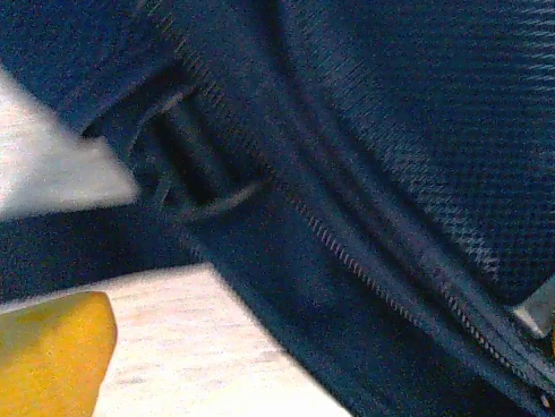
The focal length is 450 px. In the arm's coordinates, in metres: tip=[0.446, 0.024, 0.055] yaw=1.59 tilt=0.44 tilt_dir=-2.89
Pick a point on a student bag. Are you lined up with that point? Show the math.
Student bag: at (413, 100)
Where the gripper would land: (341, 275)
Error right in the image ≈ 0.018 m
Error up in the image ≈ 0.045 m
Image right, in the arm's axes = (cos(yaw), sin(yaw)) = (cos(1.59), sin(1.59)) = (-0.019, 1.000)
Image up, in the arm's axes = (-sin(yaw), cos(yaw)) = (-1.000, -0.019)
Move = error right * image right + error up * image up = 0.018 * (-0.019, 1.000) + 0.045 * (-1.000, -0.019) = (-0.045, 0.017) m
New position = tip + move = (0.446, 0.024) + (-0.045, 0.017) = (0.401, 0.041) m
Distance to move = sqrt((-0.045)^2 + 0.017^2) = 0.048 m
Lined up (within 0.02 m)? 0.048 >= 0.02, so no
